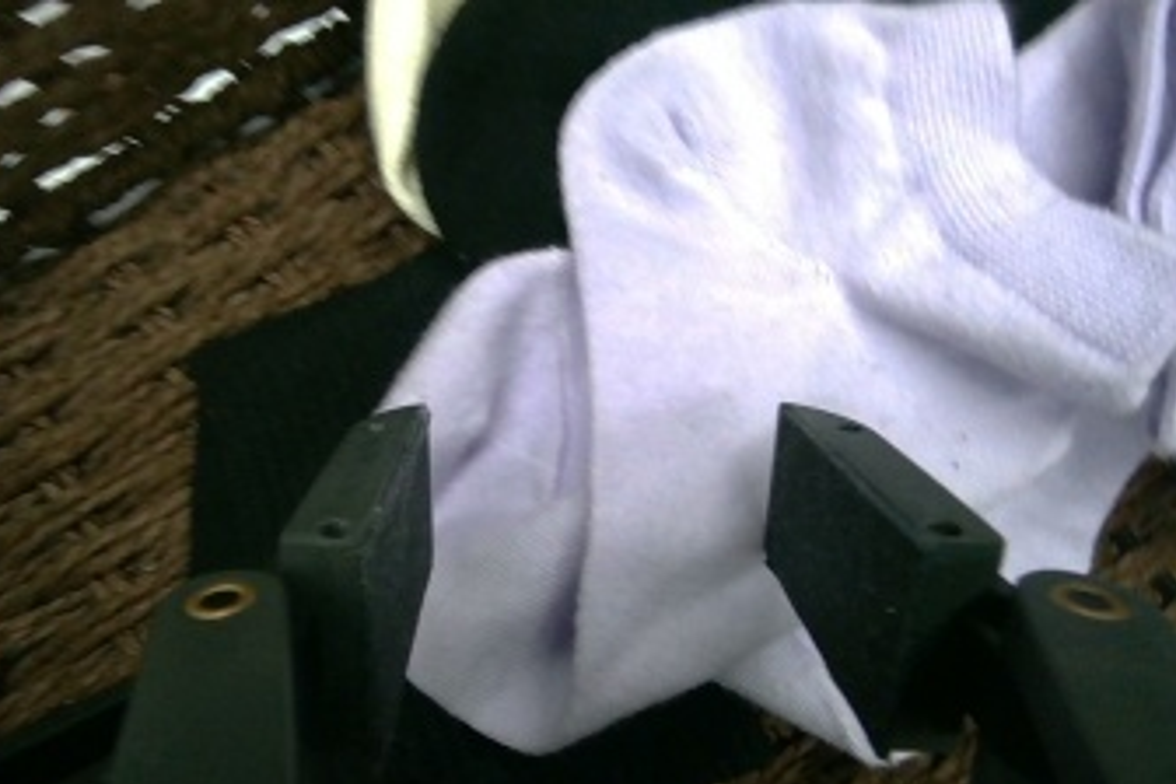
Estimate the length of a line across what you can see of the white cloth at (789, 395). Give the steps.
True size ~ 12.5 cm
Opposite edges: (566, 743), (1010, 51)
Size in pixels = sqrt((1010 - 566)**2 + (743 - 51)**2) = 822 px
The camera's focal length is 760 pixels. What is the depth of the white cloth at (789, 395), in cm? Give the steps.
Depth = focal length * true size / size in pixels = 760 * 12.5 / 822 = 11.6 cm
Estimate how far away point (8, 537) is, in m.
0.144
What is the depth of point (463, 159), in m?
0.132
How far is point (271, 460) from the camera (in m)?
0.132
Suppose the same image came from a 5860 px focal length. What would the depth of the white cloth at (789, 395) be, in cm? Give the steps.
Depth = focal length * true size / size in pixels = 5860 * 12.5 / 822 = 89.1 cm
